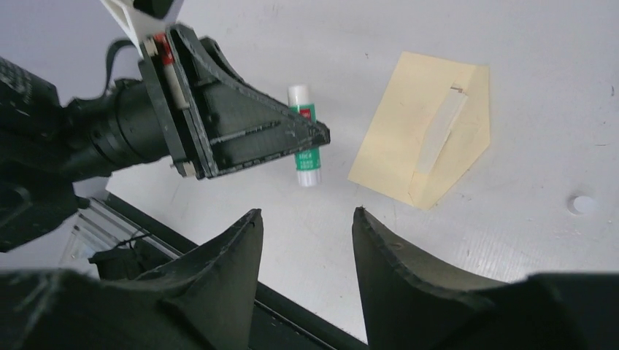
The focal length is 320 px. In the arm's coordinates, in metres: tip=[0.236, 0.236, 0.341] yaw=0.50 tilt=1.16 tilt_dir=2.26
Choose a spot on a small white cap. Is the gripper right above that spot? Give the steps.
Small white cap: pixel (308, 176)
Going straight down, the gripper lands at: (401, 240)
Error right in the picture ≈ -0.031 m
Error up in the picture ≈ 0.039 m
Picture right, in the arm's axes = (cos(yaw), sin(yaw)) = (cos(0.50), sin(0.50)) = (0.878, 0.479)
Picture up, in the arm's axes = (-sin(yaw), cos(yaw)) = (-0.479, 0.878)
Move = error right × picture right + error up × picture up = -0.031 × (0.878, 0.479) + 0.039 × (-0.479, 0.878) = (-0.046, 0.019) m
Goal = tip + move = (0.236, 0.236) + (-0.046, 0.019) = (0.190, 0.255) m
Length of the move = √((-0.046)² + 0.019²) = 0.050 m
Lined up (within 0.02 m)? 0.050 ≥ 0.02, so no
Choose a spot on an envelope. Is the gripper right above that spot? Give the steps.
Envelope: pixel (426, 140)
Going straight down, the gripper lands at: (401, 240)
Error right in the picture ≈ 0.045 m
Error up in the picture ≈ 0.141 m
Picture right, in the arm's axes = (cos(yaw), sin(yaw)) = (cos(0.50), sin(0.50)) = (0.878, 0.479)
Picture up, in the arm's axes = (-sin(yaw), cos(yaw)) = (-0.479, 0.878)
Move = error right × picture right + error up × picture up = 0.045 × (0.878, 0.479) + 0.141 × (-0.479, 0.878) = (-0.028, 0.145) m
Goal = tip + move = (0.236, 0.236) + (-0.028, 0.145) = (0.208, 0.381) m
Length of the move = √((-0.028)² + 0.145²) = 0.148 m
Lined up (within 0.02 m)? 0.148 ≥ 0.02, so no
